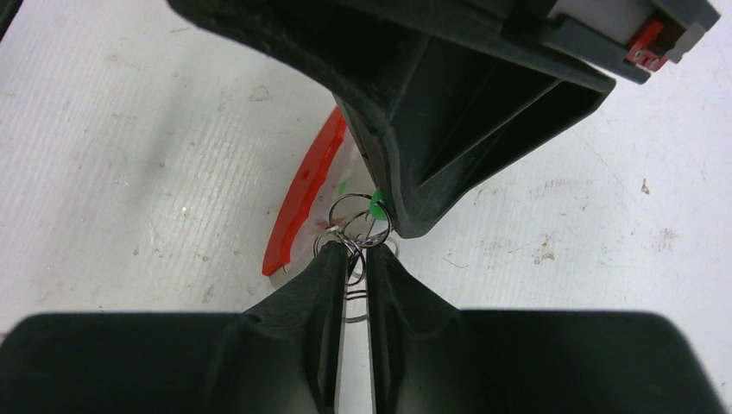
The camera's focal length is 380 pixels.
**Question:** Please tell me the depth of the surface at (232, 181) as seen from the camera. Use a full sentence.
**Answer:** The camera sees the surface at (232, 181) at a depth of 219 mm.

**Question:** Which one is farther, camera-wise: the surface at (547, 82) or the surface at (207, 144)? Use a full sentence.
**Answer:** As for the surface at (547, 82) and the surface at (207, 144), the farther away is the surface at (207, 144).

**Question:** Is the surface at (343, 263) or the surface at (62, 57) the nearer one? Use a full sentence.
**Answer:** Of the surface at (343, 263) and the surface at (62, 57), the lower depth value goes to the surface at (343, 263).

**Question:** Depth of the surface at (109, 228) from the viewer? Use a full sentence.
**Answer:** From the lens, the surface at (109, 228) is about 204 mm away.

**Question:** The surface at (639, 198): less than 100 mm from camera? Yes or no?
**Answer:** no

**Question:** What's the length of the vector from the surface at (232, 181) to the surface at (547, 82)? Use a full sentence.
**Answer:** Between the surface at (232, 181) and the surface at (547, 82), the distance is 181 mm.

